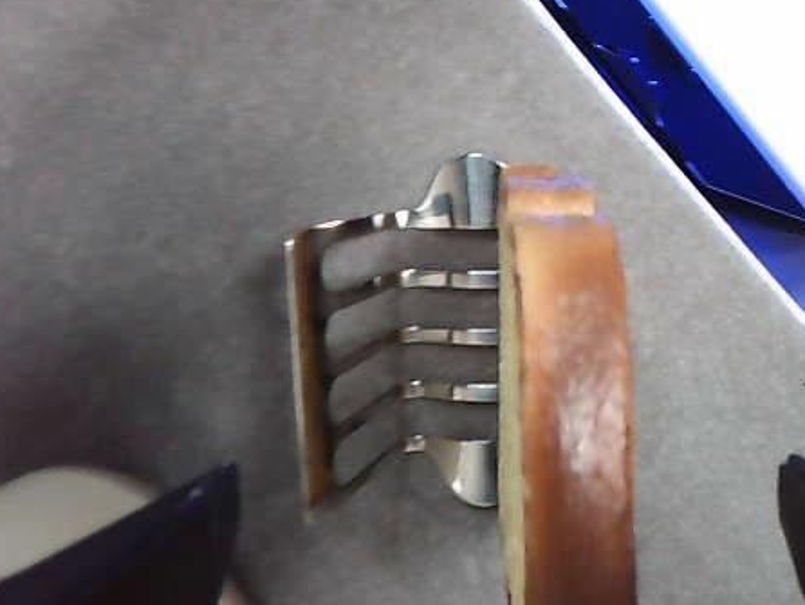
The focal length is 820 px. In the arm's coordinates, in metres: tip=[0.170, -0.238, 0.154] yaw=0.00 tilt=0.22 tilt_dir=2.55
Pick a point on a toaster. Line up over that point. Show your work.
Toaster: pixel (27, 519)
Going straight down, the gripper lands at: (516, 518)
Error right in the image ≈ -0.159 m
Error up in the image ≈ -0.053 m
Image right, in the arm's axes = (cos(yaw), sin(yaw)) = (cos(0.00), sin(0.00)) = (1.000, 0.000)
Image up, in the arm's axes = (-sin(yaw), cos(yaw)) = (0.000, 1.000)
Move = error right × image right + error up × image up = -0.159 × (1.000, 0.000) + (-0.053) × (0.000, 1.000) = (-0.159, -0.053) m
New position = tip + move = (0.170, -0.238) + (-0.159, -0.053) = (0.011, -0.291) m
Length of the move = √((-0.159)² + (-0.053)²) = 0.168 m
Lined up before moving (within 0.02 m)? 0.168 ≥ 0.02, so no
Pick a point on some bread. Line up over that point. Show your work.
Bread: pixel (571, 428)
Going straight down, the gripper lands at: (516, 518)
Error right in the image ≈ 0.008 m
Error up in the image ≈ 0.015 m
Image right, in the arm's axes = (cos(yaw), sin(yaw)) = (cos(0.00), sin(0.00)) = (1.000, 0.000)
Image up, in the arm's axes = (-sin(yaw), cos(yaw)) = (0.000, 1.000)
Move = error right × image right + error up × image up = 0.008 × (1.000, 0.000) + 0.015 × (0.000, 1.000) = (0.008, 0.015) m
New position = tip + move = (0.170, -0.238) + (0.008, 0.015) = (0.178, -0.223) m
Length of the move = √(0.008² + 0.015²) = 0.017 m
Lined up before moving (within 0.02 m)? 0.017 < 0.02, so yes
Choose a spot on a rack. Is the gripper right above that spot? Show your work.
Rack: pixel (379, 338)
Going straight down, the gripper lands at: (516, 518)
Error right in the image ≈ -0.071 m
Error up in the image ≈ -0.011 m, after correcting for the viewing angle (in raw pixels, the point is above the landing spot)
Image right, in the arm's axes = (cos(yaw), sin(yaw)) = (cos(0.00), sin(0.00)) = (1.000, 0.000)
Image up, in the arm's axes = (-sin(yaw), cos(yaw)) = (0.000, 1.000)
Move = error right × image right + error up × image up = -0.071 × (1.000, 0.000) + (-0.011) × (0.000, 1.000) = (-0.071, -0.011) m
New position = tip + move = (0.170, -0.238) + (-0.071, -0.011) = (0.099, -0.249) m
Length of the move = √((-0.071)² + (-0.011)²) = 0.072 m
Lined up (within 0.02 m)? 0.072 ≥ 0.02, so no
